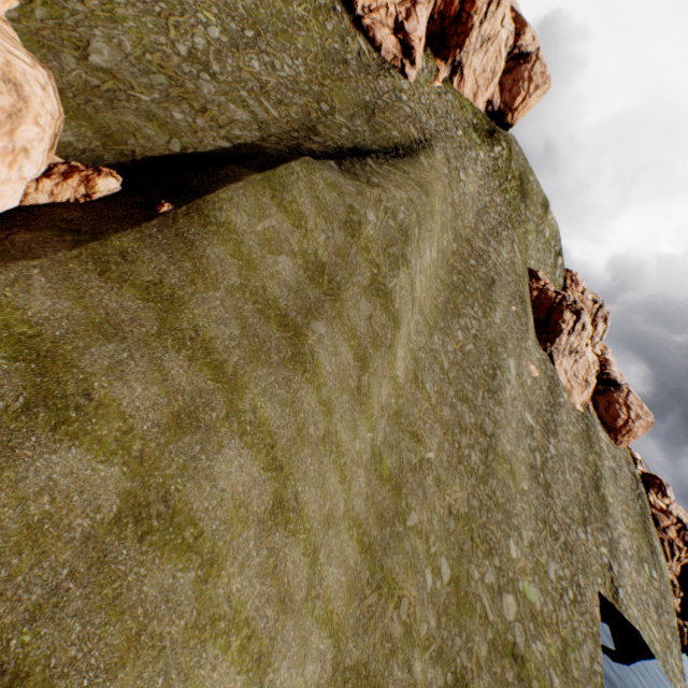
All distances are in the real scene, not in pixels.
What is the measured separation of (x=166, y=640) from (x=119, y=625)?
107 centimetres

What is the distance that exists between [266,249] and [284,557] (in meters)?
10.6

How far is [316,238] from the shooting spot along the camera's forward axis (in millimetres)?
15195

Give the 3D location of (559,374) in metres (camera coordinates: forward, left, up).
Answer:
(40.88, -25.61, -3.64)

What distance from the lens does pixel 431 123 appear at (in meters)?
37.5

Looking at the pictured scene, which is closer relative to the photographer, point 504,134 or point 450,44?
point 450,44

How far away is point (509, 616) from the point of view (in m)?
19.5

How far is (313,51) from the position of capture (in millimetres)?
29688

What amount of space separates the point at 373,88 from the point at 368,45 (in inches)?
256

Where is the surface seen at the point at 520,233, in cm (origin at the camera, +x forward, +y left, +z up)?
(4734, -2434, 1516)

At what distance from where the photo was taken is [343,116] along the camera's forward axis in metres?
28.3

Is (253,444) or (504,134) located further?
(504,134)

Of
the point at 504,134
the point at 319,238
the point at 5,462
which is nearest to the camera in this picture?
the point at 5,462

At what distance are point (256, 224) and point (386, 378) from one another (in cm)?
982

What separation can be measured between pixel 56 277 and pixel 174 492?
627 centimetres

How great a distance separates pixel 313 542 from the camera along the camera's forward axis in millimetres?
11789

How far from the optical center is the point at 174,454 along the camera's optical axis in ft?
28.7

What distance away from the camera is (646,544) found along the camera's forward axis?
3453 centimetres

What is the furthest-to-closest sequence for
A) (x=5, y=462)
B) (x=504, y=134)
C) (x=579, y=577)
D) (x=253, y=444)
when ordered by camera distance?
(x=504, y=134)
(x=579, y=577)
(x=253, y=444)
(x=5, y=462)

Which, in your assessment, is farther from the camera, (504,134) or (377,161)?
(504,134)

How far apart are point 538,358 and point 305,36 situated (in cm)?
3858

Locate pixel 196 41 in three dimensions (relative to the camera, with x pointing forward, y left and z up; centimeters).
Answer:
(2216, 952, 1949)

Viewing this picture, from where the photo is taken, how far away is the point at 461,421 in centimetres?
2359
